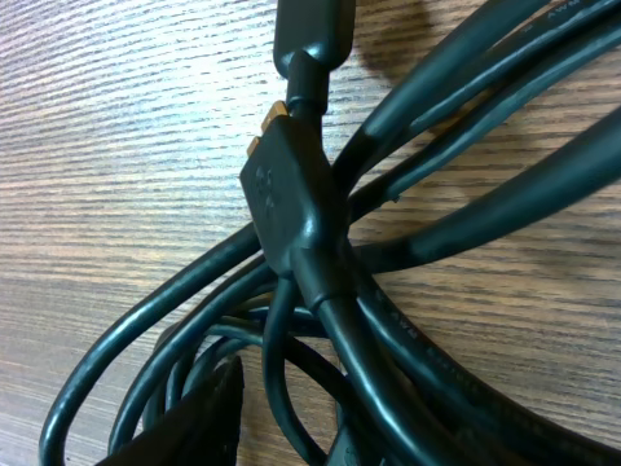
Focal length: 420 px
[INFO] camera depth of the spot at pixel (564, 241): 0.08 meters.
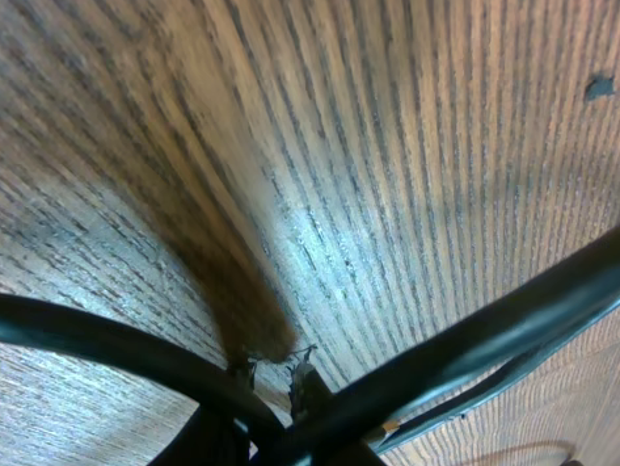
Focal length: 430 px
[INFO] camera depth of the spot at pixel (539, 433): 0.22 meters.
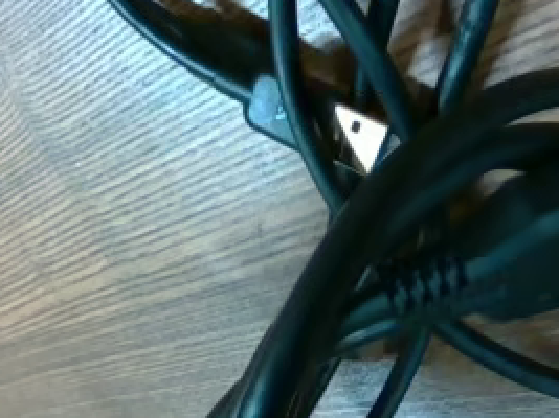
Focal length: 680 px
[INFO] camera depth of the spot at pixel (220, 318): 0.20 meters.
